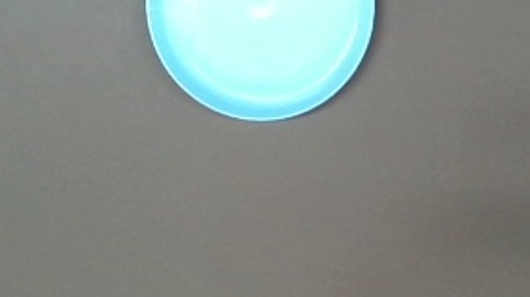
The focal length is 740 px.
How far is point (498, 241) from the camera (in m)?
0.63
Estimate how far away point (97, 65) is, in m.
0.62
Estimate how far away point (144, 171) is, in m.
0.63
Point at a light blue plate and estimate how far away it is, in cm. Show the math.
Location: (260, 0)
Edge pixels: (146, 4), (373, 4)
Size in the image = 373 - 146 = 227 px
Actual size: about 18.4 cm
Depth = focal length * actual size / size in the image = 740 * 18.4 / 227 = 60.0 cm
